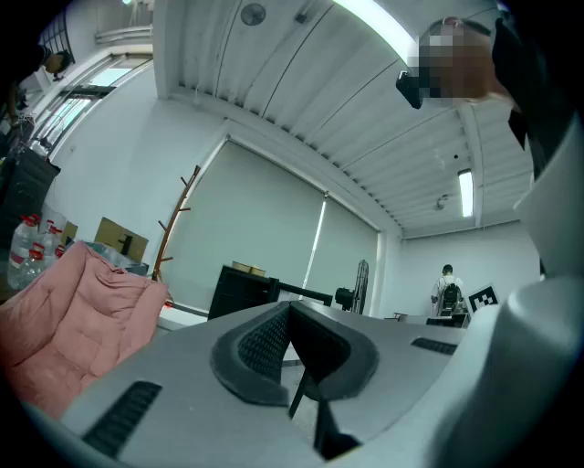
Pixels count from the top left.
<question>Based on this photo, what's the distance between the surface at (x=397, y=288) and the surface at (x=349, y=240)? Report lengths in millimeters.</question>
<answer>1855 millimeters or so.</answer>
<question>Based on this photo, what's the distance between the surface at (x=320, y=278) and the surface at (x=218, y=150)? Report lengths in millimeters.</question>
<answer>2217 millimeters or so.</answer>
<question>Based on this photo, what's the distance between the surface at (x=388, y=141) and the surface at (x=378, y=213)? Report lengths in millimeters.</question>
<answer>1502 millimeters or so.</answer>
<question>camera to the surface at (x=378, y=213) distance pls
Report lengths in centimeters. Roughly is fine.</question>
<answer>It's roughly 248 centimeters from the lens.</answer>
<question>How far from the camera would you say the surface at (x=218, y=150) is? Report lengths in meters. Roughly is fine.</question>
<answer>About 1.47 meters from the camera.</answer>
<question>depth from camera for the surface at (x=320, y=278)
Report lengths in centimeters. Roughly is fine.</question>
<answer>It's 192 centimeters away.</answer>
